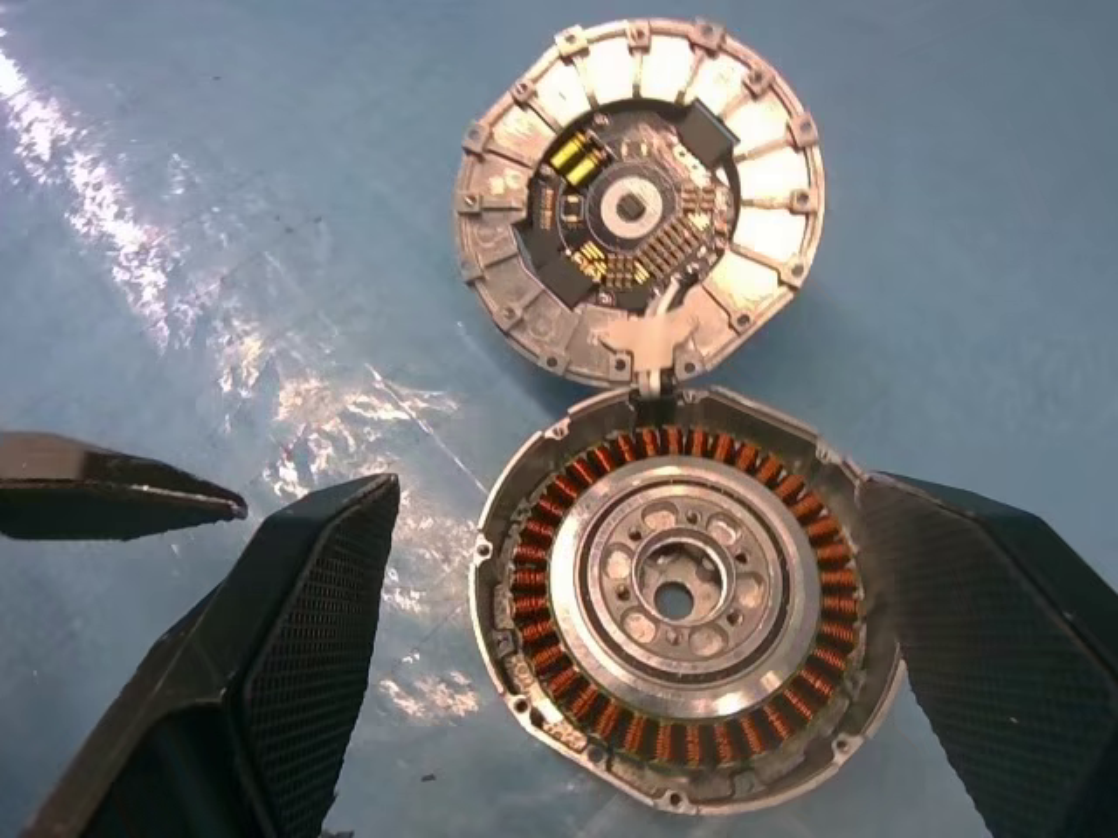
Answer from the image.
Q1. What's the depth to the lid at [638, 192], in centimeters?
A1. Approximately 17.1 cm.

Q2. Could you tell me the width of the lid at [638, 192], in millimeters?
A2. About 89 mm across.

